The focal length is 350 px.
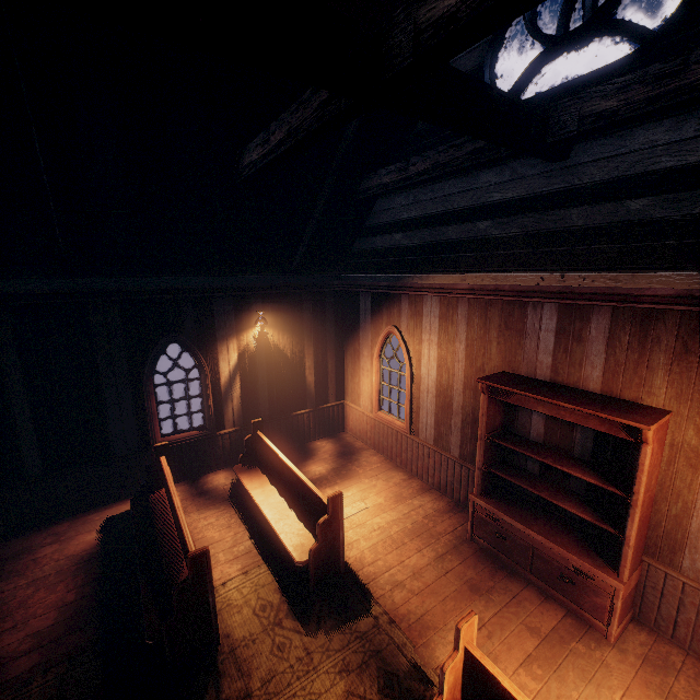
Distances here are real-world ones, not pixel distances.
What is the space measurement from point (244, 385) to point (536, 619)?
246 inches

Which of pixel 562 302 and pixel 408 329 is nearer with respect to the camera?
pixel 562 302

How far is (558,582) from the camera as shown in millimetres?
4438

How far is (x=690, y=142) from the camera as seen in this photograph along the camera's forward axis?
3.41 metres

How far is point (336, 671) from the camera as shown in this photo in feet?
12.2

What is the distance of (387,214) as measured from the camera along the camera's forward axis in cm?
707

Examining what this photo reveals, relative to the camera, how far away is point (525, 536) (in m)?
4.75

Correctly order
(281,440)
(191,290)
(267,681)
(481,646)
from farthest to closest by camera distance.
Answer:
1. (281,440)
2. (191,290)
3. (481,646)
4. (267,681)

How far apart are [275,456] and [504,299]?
4.59m

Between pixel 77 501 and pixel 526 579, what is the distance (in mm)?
7447

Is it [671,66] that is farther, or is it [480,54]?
[480,54]

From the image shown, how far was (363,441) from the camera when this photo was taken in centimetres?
873

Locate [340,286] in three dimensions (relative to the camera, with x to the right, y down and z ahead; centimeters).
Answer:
(-23, -157, 856)

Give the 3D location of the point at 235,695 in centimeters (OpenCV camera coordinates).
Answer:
(-115, 346, 351)

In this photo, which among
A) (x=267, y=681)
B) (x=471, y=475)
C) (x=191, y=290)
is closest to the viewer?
(x=267, y=681)

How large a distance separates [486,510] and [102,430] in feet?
21.8

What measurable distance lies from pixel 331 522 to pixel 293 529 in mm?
799

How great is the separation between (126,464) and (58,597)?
2.27 m

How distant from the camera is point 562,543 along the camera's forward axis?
442cm

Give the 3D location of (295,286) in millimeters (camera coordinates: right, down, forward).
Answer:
(-1215, -1436, 7855)

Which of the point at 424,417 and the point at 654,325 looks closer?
the point at 654,325

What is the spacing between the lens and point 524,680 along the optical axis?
3639 mm

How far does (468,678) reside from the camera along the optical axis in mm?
2943
